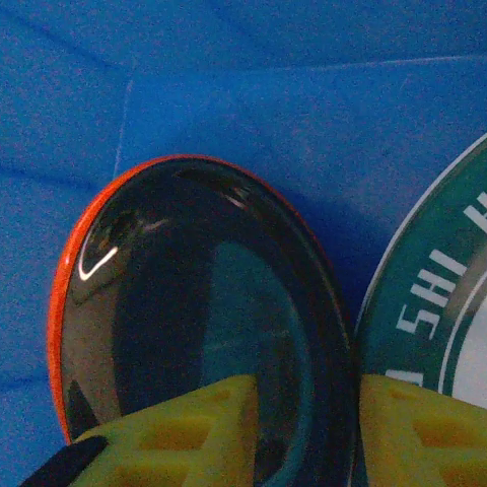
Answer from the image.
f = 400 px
Could a small leftward step, from the camera's view, help line the gripper up with the orange underside at (63, 294)? Yes.
Would the orange underside at (63, 294) be in the half of this photo touching the neighbouring image if the neighbour went on the left? Yes.
